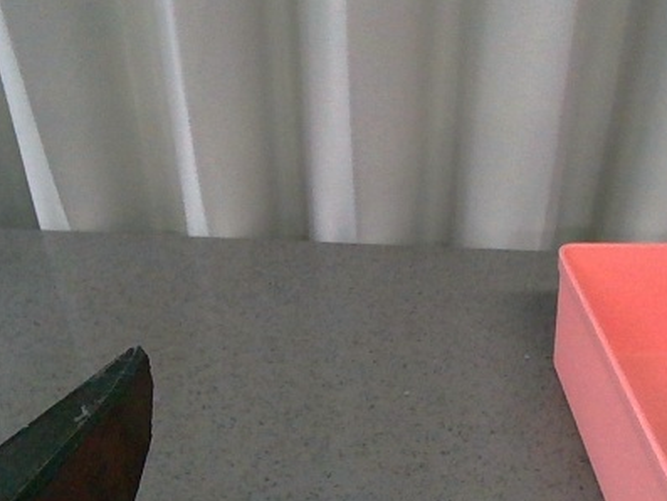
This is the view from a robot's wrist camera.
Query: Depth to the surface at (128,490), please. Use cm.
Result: 9.5 centimeters
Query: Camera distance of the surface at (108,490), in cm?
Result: 8.9 centimeters
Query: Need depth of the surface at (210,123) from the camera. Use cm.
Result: 65.3 centimeters
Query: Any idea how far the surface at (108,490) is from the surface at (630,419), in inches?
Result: 12.7 inches
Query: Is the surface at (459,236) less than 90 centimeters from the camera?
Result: yep
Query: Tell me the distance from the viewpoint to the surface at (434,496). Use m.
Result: 0.433 meters
